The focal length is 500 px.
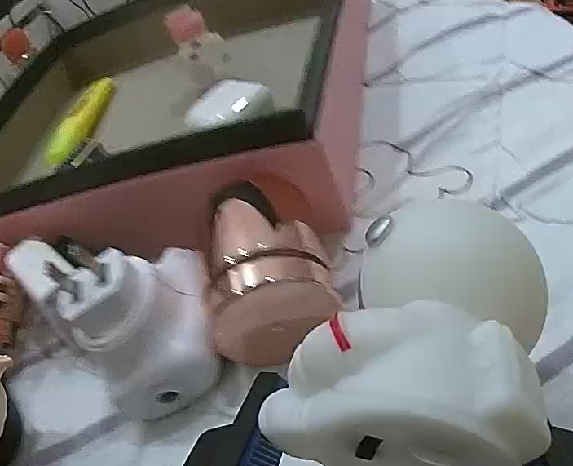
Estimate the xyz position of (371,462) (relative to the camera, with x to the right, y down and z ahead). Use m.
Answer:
(0.014, 0.043, 0.086)

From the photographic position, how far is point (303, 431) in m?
0.085

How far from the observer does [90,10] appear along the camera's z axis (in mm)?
1204

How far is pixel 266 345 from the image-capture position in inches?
6.38

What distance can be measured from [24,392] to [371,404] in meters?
0.201

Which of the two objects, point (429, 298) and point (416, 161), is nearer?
point (429, 298)

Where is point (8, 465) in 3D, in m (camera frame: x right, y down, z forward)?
(-0.131, 0.099, 0.185)

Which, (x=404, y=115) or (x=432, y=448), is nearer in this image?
(x=432, y=448)

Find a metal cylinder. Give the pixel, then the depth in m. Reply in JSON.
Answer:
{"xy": [268, 289], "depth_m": 0.149}

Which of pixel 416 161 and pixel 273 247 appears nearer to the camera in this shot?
pixel 273 247

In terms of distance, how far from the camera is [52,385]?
0.206 meters

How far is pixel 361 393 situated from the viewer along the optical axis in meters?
0.078

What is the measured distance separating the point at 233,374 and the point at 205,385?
0.45 inches

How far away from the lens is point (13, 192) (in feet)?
0.713

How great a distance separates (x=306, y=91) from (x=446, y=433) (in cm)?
13.3

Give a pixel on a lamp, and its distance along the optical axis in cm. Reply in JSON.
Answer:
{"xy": [438, 370], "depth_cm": 7.8}

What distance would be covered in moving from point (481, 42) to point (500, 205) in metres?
0.130

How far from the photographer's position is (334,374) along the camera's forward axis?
0.084m

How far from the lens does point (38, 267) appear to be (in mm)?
208
